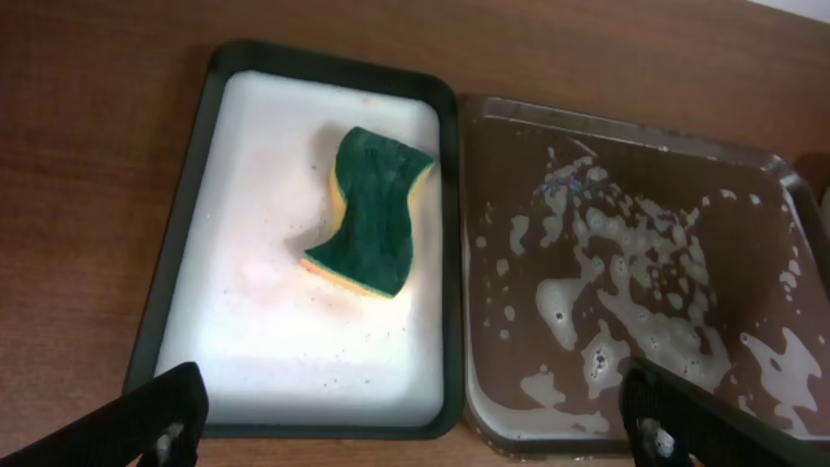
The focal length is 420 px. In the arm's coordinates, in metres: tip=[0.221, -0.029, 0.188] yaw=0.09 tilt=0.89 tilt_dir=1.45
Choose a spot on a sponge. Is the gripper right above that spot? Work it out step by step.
Sponge: pixel (361, 260)
Spot straight below the gripper: (338, 403)
Offset right in the image ≈ 0.007 m
Offset up in the image ≈ 0.087 m
Image right, in the arm's axes = (cos(yaw), sin(yaw)) = (cos(0.09), sin(0.09)) = (0.996, 0.090)
Image up, in the arm's axes = (-sin(yaw), cos(yaw)) = (-0.090, 0.996)
Move = offset right × image right + offset up × image up = 0.007 × (0.996, 0.090) + 0.087 × (-0.090, 0.996) = (-0.001, 0.087) m
New position = tip + move = (0.221, -0.029) + (-0.001, 0.087) = (0.220, 0.058) m
Length of the move = √((-0.001)² + 0.087²) = 0.087 m
Lined up (within 0.02 m)? 0.087 ≥ 0.02, so no
